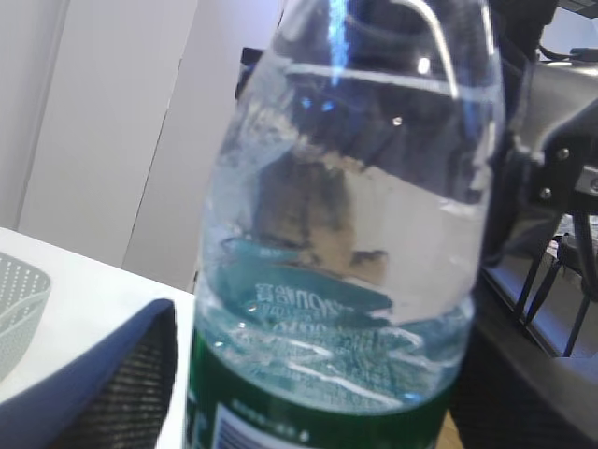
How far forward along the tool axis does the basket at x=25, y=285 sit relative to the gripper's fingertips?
11.8 inches more.
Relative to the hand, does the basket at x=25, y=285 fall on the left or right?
Left, no doubt.
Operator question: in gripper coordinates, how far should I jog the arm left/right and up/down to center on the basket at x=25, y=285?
You'd move 10.9 inches left and 6.5 inches down.
